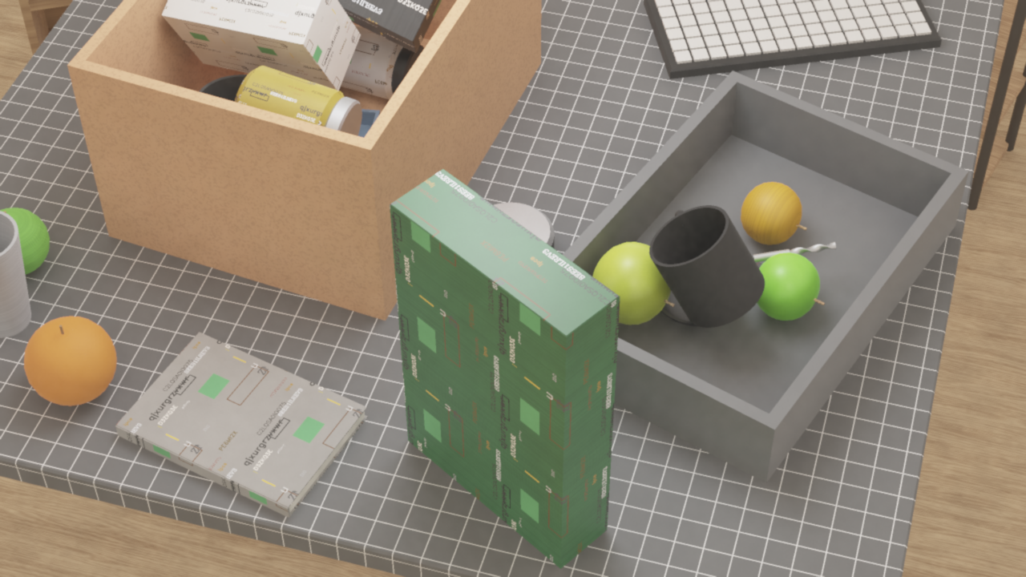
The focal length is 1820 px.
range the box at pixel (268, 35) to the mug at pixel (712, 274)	0.5 metres.
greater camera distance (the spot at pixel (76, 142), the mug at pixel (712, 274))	The spot at pixel (76, 142).
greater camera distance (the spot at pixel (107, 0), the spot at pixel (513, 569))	The spot at pixel (107, 0).
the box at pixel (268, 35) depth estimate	1.7 metres.
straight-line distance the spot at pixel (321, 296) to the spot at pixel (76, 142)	0.4 metres.
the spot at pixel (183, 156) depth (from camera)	1.7 metres.
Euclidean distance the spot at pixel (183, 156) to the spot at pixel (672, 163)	0.5 metres.
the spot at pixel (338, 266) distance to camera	1.7 metres.
